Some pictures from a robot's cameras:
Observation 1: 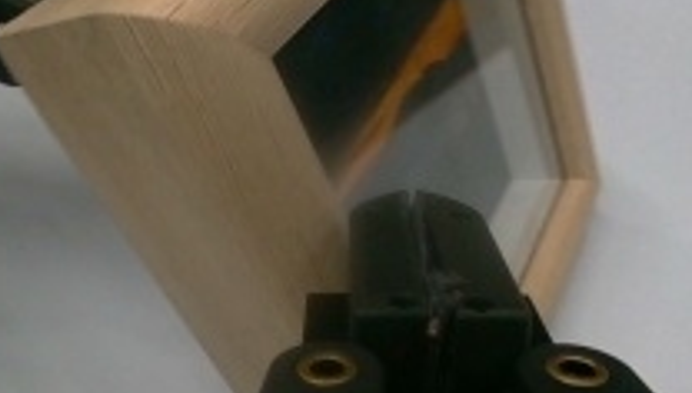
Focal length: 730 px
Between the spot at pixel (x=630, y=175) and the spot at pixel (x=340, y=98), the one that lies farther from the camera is the spot at pixel (x=630, y=175).
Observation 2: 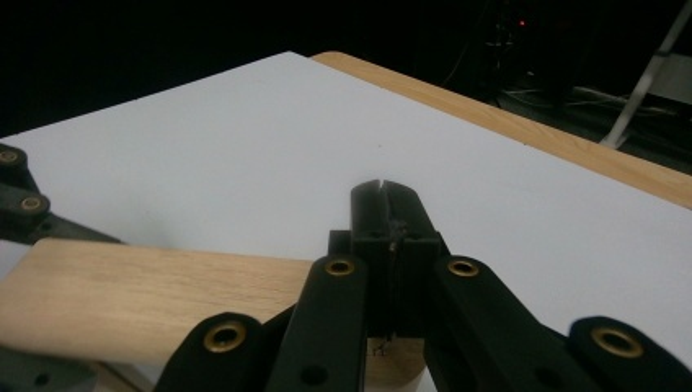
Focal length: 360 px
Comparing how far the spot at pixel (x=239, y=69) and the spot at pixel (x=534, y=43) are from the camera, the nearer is the spot at pixel (x=239, y=69).
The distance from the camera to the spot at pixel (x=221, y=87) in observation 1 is 8.3 cm.
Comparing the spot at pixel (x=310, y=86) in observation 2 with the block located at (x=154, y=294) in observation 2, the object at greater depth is the spot at pixel (x=310, y=86) in observation 2.
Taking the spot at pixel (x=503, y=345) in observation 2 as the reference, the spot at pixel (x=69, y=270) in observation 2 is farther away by 4.9 cm.
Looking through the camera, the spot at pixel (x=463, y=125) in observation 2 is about 40.3 cm away.
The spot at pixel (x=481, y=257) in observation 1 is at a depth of 8.7 cm.
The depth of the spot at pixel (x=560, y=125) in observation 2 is 156.5 cm.
